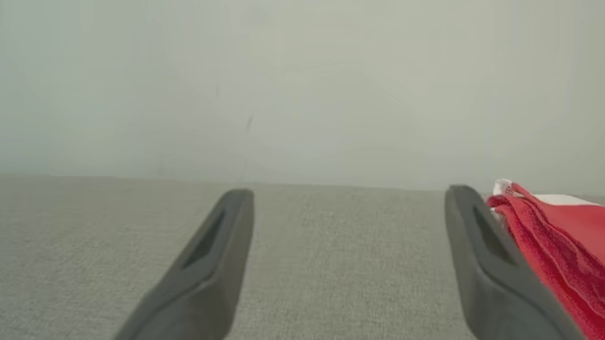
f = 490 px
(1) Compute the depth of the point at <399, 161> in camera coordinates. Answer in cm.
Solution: About 54.4 centimeters.
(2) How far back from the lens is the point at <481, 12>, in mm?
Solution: About 462 millimeters.
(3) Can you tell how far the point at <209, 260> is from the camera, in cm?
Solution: About 9.1 centimeters.
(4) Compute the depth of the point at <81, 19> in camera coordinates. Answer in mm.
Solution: About 555 millimeters.
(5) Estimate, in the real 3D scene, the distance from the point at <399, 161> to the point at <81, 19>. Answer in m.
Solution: About 0.380 meters.
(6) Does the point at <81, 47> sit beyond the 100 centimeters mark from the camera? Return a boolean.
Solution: False
